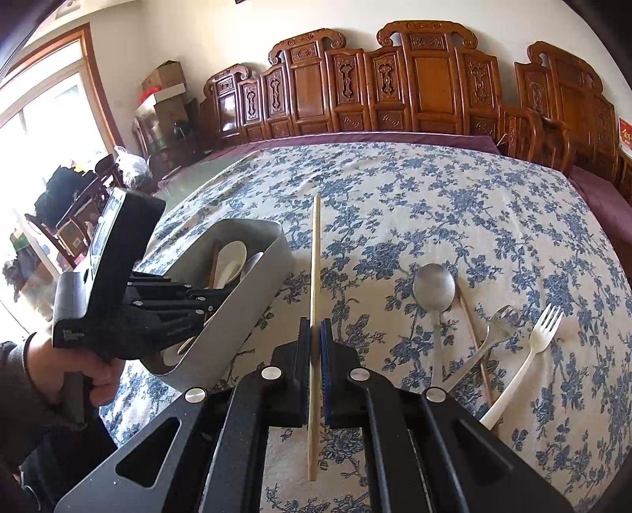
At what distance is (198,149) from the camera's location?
1.673 meters

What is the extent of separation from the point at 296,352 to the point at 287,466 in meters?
0.122

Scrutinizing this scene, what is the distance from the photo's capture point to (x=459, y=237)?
26.8 centimetres

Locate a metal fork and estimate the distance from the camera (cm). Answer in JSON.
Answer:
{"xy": [497, 323], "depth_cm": 16.1}

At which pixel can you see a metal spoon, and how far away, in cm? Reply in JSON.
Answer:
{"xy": [435, 288], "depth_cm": 21.2}

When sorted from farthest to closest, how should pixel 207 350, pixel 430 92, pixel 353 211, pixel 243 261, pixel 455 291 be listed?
pixel 430 92, pixel 353 211, pixel 243 261, pixel 455 291, pixel 207 350

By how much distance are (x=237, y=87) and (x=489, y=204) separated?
1.780m

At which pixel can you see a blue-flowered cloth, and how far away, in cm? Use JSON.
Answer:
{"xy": [435, 205], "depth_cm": 32.8}

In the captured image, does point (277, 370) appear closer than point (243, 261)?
Yes

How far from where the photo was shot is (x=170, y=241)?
1.420 feet

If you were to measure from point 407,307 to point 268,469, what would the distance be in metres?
0.188

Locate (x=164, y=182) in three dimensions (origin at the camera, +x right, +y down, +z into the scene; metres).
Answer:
(-1.030, -0.580, 1.373)

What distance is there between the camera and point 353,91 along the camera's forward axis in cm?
104.6

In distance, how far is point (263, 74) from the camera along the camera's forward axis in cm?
120.5

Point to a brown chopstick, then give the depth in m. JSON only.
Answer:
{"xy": [473, 335], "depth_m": 0.176}

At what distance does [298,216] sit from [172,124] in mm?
1916

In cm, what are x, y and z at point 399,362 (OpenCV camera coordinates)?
(7.0, 7.9, 18.2)

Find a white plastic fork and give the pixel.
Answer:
[542,335]

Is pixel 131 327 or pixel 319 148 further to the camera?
pixel 319 148

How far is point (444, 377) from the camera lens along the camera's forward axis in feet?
0.527

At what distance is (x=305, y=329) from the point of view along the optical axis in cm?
11.1

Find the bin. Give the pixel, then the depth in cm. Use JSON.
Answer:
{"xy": [253, 283], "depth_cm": 22.7}

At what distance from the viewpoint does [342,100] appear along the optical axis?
43.33 inches
